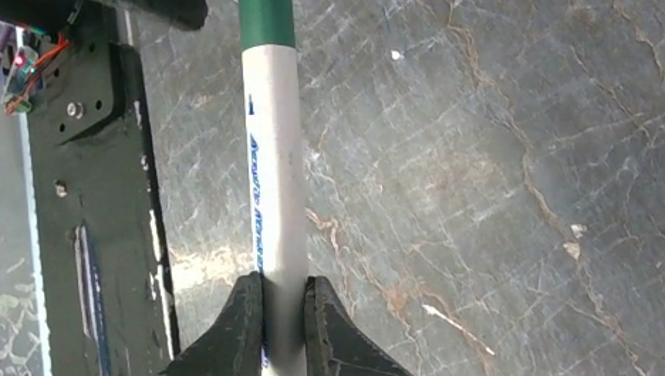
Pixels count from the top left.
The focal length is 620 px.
whether the spot at pixel (128, 222) is farther from the viewer than the spot at pixel (468, 75)
=> Yes.
How far is the spot at pixel (438, 368) from where the picture was taken? Measure in centimetres. Digits only.
=> 24.7
From the spot at pixel (438, 368), how far is the spot at pixel (128, 222)? Measure in centimetres. Digits only.
=> 20.7
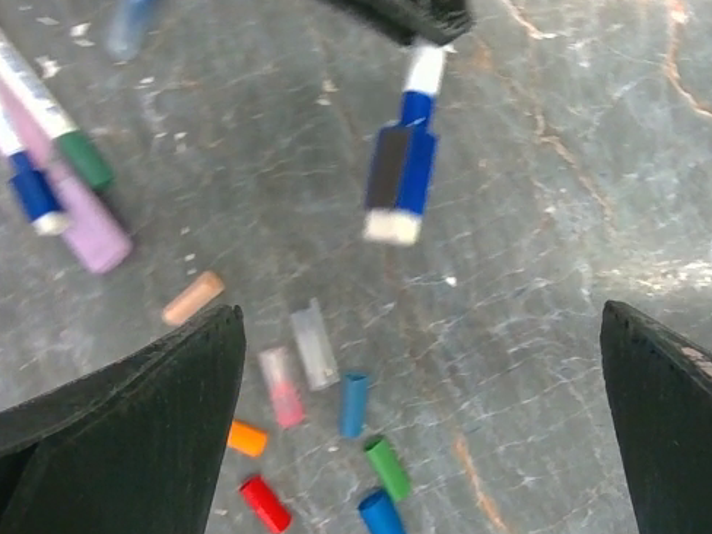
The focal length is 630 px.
whether the spot at pixel (635, 9) is farther from the viewer than the spot at pixel (450, 425)
=> No.
How far is the spot at pixel (582, 193) from where the picture was taken? Measure in centimetres. Digits only.
=> 28.7
From the spot at pixel (635, 9), how far is the spot at pixel (450, 425)? Measure in centimetres. Digits only.
=> 21.7
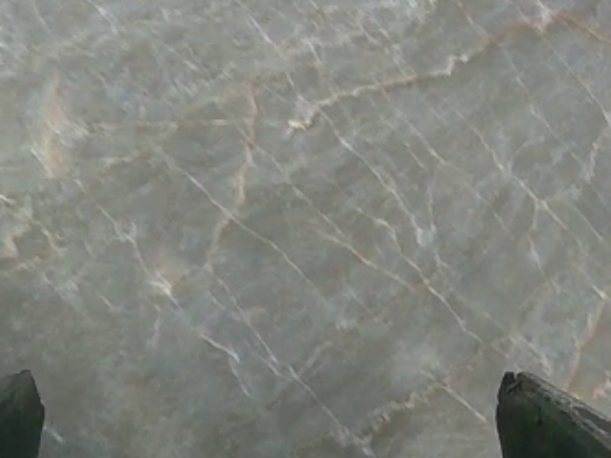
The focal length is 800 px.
whether the spot at pixel (431, 440) is farther from the viewer than the spot at pixel (541, 39)
=> No.
How far is the spot at pixel (32, 383) from where the picture was taken? Measure in centimetres. Digits only.
=> 13.9
From the spot at pixel (541, 39), how far is the spot at pixel (177, 91)? Measure in centimetres. Digits only.
=> 11.8
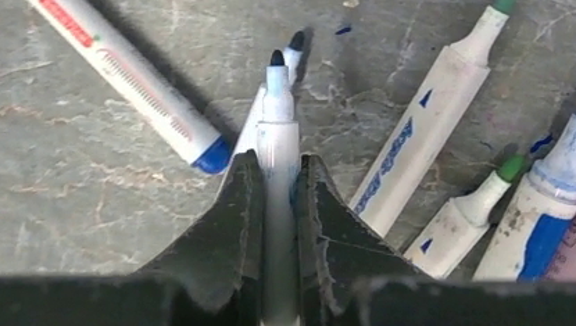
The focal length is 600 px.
whether the spot at pixel (289, 293) is farther from the viewer than the spot at pixel (367, 139)
=> No.
How far is the spot at pixel (300, 36) from where the picture was taken? Measure in centimetres. Digits only.
=> 15.3
From the spot at pixel (300, 36), how far is the spot at pixel (289, 293)? Measure in centimetres. Digits only.
=> 6.9
